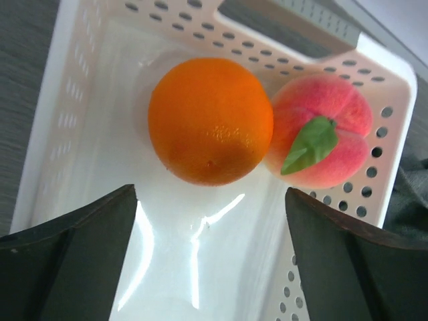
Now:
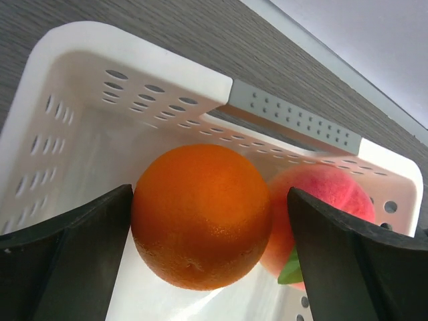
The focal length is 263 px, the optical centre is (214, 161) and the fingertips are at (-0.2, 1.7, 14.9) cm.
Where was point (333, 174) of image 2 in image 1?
[334, 80]
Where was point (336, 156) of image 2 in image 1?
[336, 57]
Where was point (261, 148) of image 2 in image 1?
[269, 60]
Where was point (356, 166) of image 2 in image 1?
[356, 71]
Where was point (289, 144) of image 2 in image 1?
[294, 50]
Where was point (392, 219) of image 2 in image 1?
[388, 122]
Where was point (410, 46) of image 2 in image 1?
out of view
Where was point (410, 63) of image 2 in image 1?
out of view
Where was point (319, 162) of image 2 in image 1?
[322, 71]
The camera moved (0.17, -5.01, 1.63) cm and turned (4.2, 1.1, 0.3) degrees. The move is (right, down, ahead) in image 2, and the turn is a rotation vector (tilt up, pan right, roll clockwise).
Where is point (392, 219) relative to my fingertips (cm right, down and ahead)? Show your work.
Same point in image 1: (388, 122)
Lens distortion: small
With the camera's turn undone = (388, 122) rotated by (-4.2, -1.1, -0.3) degrees = (379, 141)
Disparity in y = 141 - 219 = -78 px
Pixels from centre = 141 - 161 = -20 px
Depth = (focal length * move down - pixels from centre * move ahead) / disparity = (263 * (-5.01) - (-20) * 1.63) / (-78) = (-1317.63 - (-32.6)) / (-78) = -1285.03 / (-78) = 16.5 cm
Right of the camera: about 11.4 cm
Down from the camera: about 3.6 cm
From the fingertips = (right, down, depth) - fingertips = (11.4, 3.6, 16.5) - (-0.2, 1.7, 14.9) = (11.6, 1.9, 1.6) cm
Between the fingers? no
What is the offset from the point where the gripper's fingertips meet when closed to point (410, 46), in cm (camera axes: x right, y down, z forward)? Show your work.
Same point in image 1: out of view, so can't triangulate
Estimated depth: about 21.0 cm
Right of the camera: about 15.9 cm
Down from the camera: about -9.3 cm
From the fingertips = (right, down, depth) - fingertips = (15.9, -9.3, 21.0) - (-0.2, 1.7, 14.9) = (16.1, -11.0, 6.1) cm
Between the fingers? no
